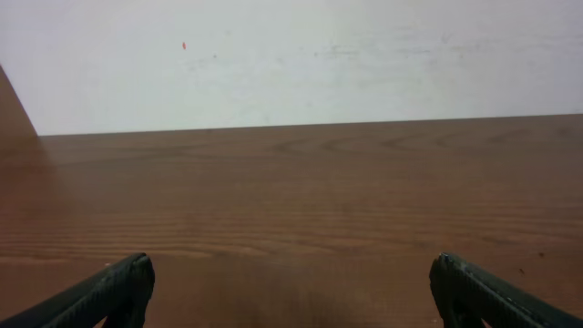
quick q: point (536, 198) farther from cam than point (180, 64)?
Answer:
No.
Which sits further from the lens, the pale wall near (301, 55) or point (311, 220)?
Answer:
pale wall near (301, 55)
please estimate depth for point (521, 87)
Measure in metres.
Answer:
0.60
